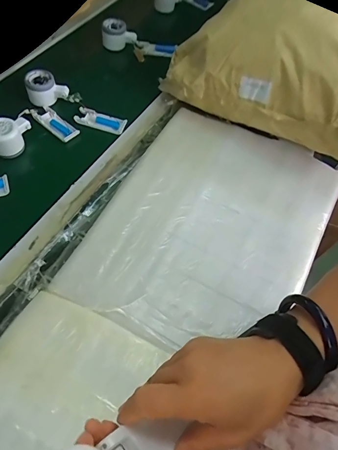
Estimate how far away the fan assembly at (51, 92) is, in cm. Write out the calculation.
Endpoints: (25, 74), (119, 134)
Physical size ≈ 23.1 cm
Size in the image = √((119 - 25)² + (134 - 74)²) = 112 px
Focal length ≈ 340 px
Distance from the camera = focal length · physical size / size in the image = 340 · 23.1 / 112 = 70.1 cm
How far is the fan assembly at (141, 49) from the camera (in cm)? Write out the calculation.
Endpoints: (101, 24), (171, 57)
Physical size ≈ 18.8 cm
Size in the image = √((171 - 101)² + (57 - 24)²) = 77 px
Distance from the camera = focal length · physical size / size in the image = 340 · 18.8 / 77 = 83.0 cm
